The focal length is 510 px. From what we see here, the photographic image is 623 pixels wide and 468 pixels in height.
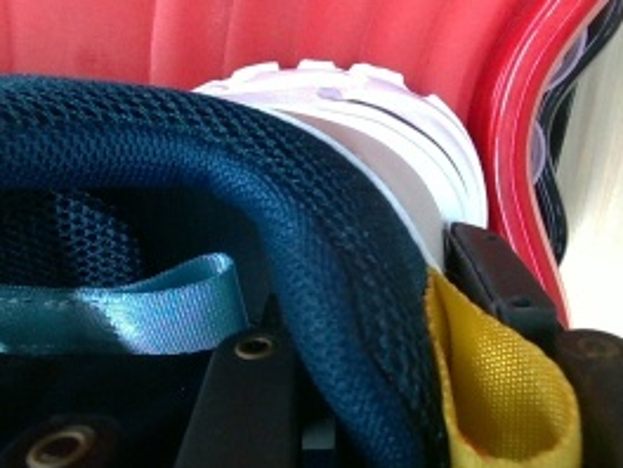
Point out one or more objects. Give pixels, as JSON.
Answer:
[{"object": "sneaker", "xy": [206, 176]}]

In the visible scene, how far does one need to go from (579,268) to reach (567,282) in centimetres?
1.6

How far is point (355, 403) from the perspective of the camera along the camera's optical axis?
0.221ft

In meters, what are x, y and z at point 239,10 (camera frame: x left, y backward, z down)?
(0.020, -0.148, -0.064)

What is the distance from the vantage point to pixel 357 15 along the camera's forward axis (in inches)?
5.77

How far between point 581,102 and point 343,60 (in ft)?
1.10

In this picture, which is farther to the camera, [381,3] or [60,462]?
[381,3]

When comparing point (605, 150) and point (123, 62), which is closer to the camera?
point (123, 62)

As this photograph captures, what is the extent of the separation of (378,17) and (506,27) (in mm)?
36

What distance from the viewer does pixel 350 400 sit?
68 millimetres

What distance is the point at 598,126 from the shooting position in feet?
1.32

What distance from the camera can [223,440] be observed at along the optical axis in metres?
0.06

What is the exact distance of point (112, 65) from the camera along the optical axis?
0.15 m

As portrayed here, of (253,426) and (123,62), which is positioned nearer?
(253,426)

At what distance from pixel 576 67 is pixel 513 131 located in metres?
0.22

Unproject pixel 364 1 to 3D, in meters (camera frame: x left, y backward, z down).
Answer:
(-0.015, -0.146, -0.067)

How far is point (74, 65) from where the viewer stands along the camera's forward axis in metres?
0.15

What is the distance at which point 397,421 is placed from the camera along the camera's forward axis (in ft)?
0.22
